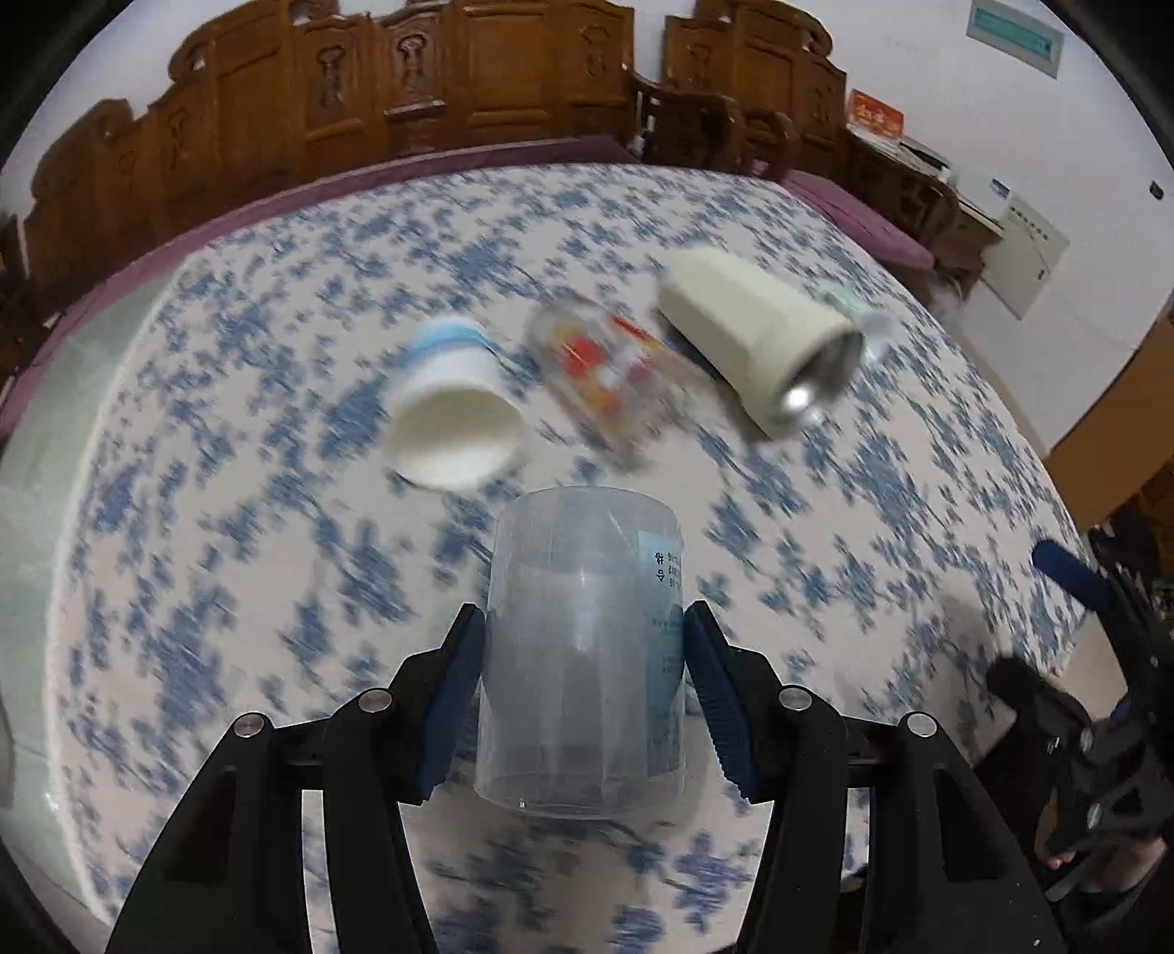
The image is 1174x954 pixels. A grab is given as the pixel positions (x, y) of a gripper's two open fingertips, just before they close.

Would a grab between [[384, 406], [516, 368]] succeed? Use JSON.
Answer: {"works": true}

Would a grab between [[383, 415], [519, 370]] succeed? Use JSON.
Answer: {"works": true}

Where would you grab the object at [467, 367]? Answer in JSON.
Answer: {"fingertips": [[384, 405], [517, 368]]}

